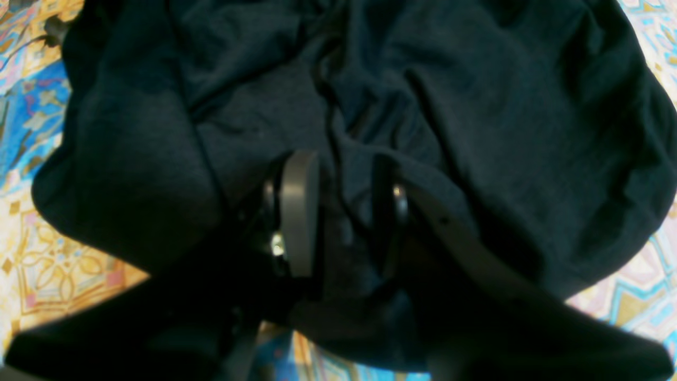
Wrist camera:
From the lens, the surface at x=610, y=208 is about 13.5 centimeters away.
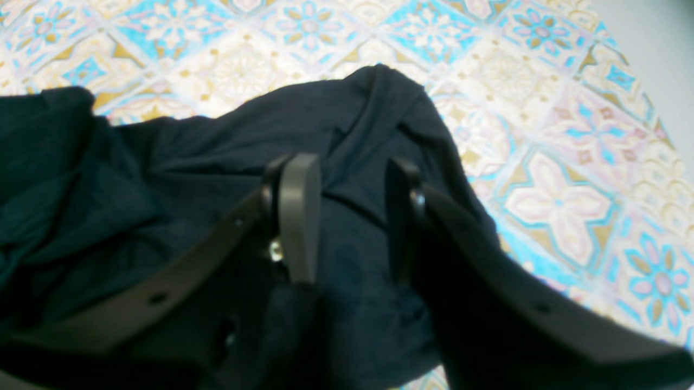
From the lens, the surface at x=175, y=125 is about 20.1 centimeters away.
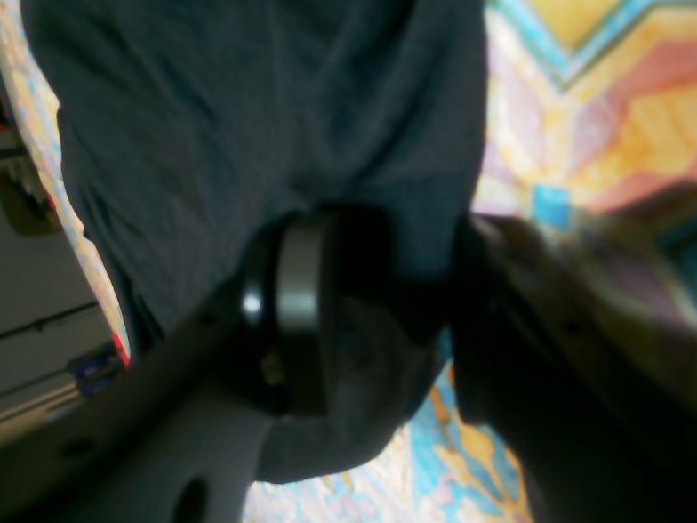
From the lens, the surface at x=532, y=205 is about 9.1 centimeters away.
